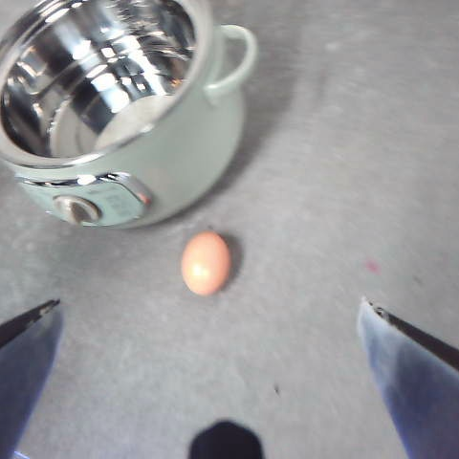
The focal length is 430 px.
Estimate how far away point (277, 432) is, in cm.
34.0
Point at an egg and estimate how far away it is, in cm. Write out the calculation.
Pixel: (206, 262)
Edges: (206, 231), (206, 295)
Apparent size = 295 - 231 = 64 px
Real size ≈ 5.9 cm
Depth = focal length · real size / apparent size = 430 · 5.9 / 64 = 39.6 cm
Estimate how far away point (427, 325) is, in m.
0.34
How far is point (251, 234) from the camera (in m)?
0.42
